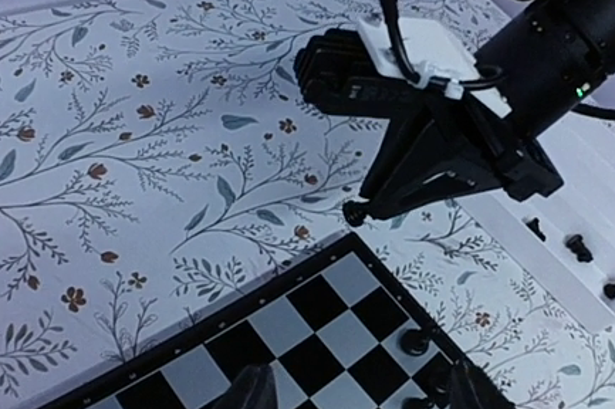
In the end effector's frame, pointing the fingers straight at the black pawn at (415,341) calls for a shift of 4 centimeters right and 17 centimeters down.
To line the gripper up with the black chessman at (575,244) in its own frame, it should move 21 centimeters right and 19 centimeters down.
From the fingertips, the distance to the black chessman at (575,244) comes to 41 centimeters.
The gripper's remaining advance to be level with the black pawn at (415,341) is 16 centimeters.
